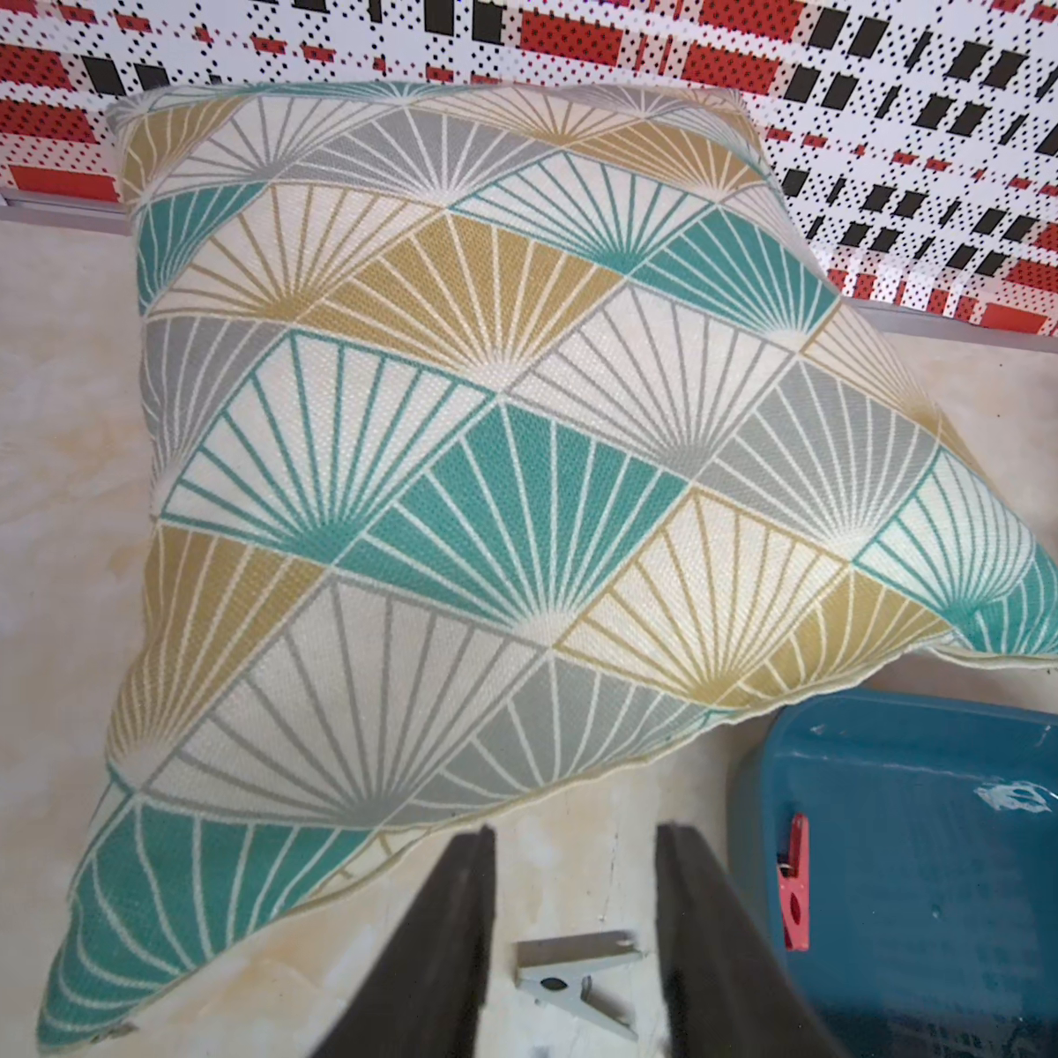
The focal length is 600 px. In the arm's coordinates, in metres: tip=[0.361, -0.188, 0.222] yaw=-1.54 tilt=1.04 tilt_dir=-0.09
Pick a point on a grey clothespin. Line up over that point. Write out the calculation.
Grey clothespin: pixel (559, 964)
Going straight down, the gripper lands at: (478, 899)
Gap right in the image: about 0.037 m
Gap up in the image: about -0.022 m
Image right, in the arm's axes = (cos(yaw), sin(yaw)) = (cos(-1.54), sin(-1.54)) = (0.031, -1.000)
Image up, in the arm's axes = (-sin(yaw), cos(yaw)) = (1.000, 0.031)
Move = gap right * image right + gap up * image up = 0.037 * (0.031, -1.000) + (-0.022) * (1.000, 0.031) = (-0.021, -0.038) m
Target = tip + move = (0.361, -0.188) + (-0.021, -0.038) = (0.340, -0.226) m
Length of the move = sqrt((-0.021)^2 + (-0.038)^2) = 0.043 m
Lined up before moving (within 0.02 m)? 0.043 >= 0.02, so no
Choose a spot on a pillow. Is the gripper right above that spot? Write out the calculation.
Pillow: pixel (565, 497)
Going straight down, the gripper lands at: (478, 899)
Gap right in the image: about 0.010 m
Gap up in the image: about 0.106 m
Image right, in the arm's axes = (cos(yaw), sin(yaw)) = (cos(-1.54), sin(-1.54)) = (0.031, -1.000)
Image up, in the arm's axes = (-sin(yaw), cos(yaw)) = (1.000, 0.031)
Move = gap right * image right + gap up * image up = 0.010 * (0.031, -1.000) + 0.106 * (1.000, 0.031) = (0.106, -0.007) m
Target = tip + move = (0.361, -0.188) + (0.106, -0.007) = (0.467, -0.195) m
Length of the move = sqrt(0.106^2 + (-0.007)^2) = 0.106 m
Lined up (within 0.02 m)? 0.106 >= 0.02, so no
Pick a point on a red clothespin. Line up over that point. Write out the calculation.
Red clothespin: pixel (794, 868)
Going straight down, the gripper lands at: (478, 899)
Gap right in the image: about 0.154 m
Gap up in the image: about 0.013 m
Image right, in the arm's axes = (cos(yaw), sin(yaw)) = (cos(-1.54), sin(-1.54)) = (0.031, -1.000)
Image up, in the arm's axes = (-sin(yaw), cos(yaw)) = (1.000, 0.031)
Move = gap right * image right + gap up * image up = 0.154 * (0.031, -1.000) + 0.013 * (1.000, 0.031) = (0.018, -0.154) m
Target = tip + move = (0.361, -0.188) + (0.018, -0.154) = (0.379, -0.342) m
Length of the move = sqrt(0.018^2 + (-0.154)^2) = 0.155 m
Lined up before moving (within 0.02 m)? 0.155 >= 0.02, so no
